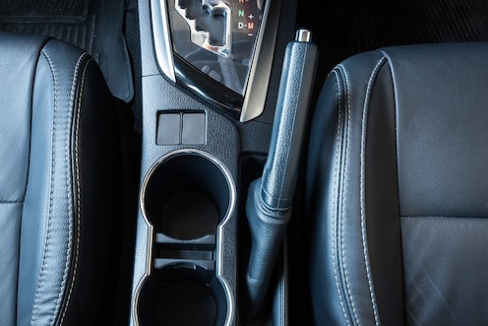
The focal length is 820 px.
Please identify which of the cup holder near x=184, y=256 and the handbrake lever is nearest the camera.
The handbrake lever, I think.
